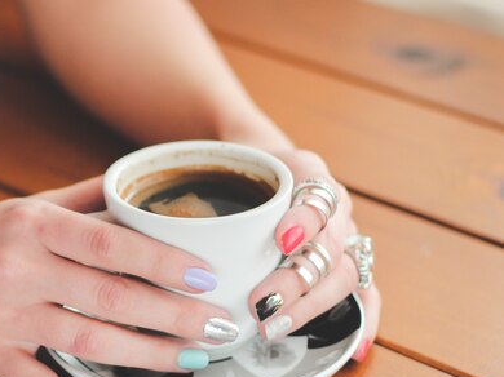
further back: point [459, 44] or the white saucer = point [459, 44]
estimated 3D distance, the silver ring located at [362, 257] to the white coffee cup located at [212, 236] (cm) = 11
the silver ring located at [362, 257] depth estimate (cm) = 72
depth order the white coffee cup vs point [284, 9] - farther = point [284, 9]
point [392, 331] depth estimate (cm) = 74
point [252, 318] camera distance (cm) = 68
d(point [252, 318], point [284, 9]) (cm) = 43
